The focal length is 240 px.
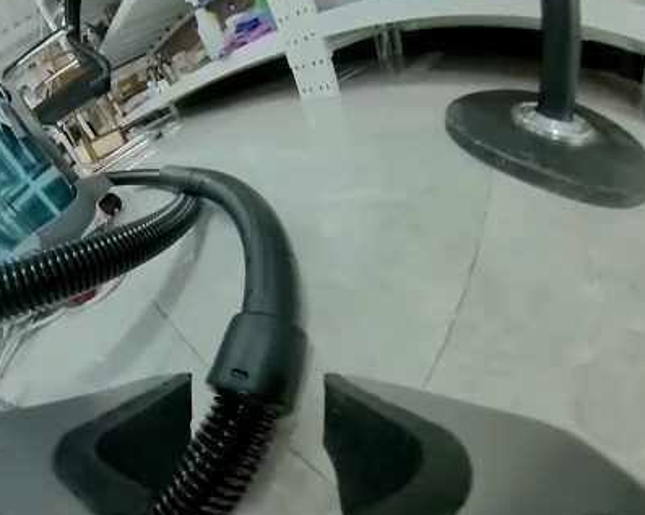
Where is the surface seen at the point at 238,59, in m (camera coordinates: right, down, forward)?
(-0.206, -0.573, 0.562)

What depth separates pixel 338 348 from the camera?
15.2cm

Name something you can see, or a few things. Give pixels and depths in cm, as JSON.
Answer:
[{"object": "smooth black cuff", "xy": [259, 359], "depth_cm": 11.0}, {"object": "vacuum hose", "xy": [25, 278], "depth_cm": 7.8}]

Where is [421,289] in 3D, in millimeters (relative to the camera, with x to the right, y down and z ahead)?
(67, 22, 169)

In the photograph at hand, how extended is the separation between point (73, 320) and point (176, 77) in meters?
1.20

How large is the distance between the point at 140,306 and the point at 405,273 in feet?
0.82

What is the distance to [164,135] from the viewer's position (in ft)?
3.04

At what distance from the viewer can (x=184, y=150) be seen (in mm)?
586

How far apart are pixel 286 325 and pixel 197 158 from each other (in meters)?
0.53

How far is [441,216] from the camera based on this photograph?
0.21 metres

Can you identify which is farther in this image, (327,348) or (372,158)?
(372,158)

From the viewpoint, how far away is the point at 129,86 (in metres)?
1.21

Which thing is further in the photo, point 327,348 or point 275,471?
point 327,348

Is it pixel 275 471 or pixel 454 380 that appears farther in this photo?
pixel 454 380

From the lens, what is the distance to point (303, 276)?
0.20m

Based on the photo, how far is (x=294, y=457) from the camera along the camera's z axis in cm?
11.1

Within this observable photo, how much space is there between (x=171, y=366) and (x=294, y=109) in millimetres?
591

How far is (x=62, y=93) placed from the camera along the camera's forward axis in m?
0.51
